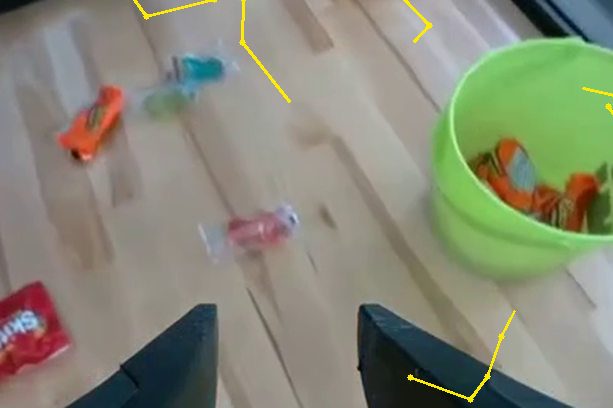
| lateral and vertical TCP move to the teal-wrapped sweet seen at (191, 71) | left: 0.071 metres; up: 0.046 metres |
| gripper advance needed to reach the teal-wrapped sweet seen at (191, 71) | 0.412 metres |
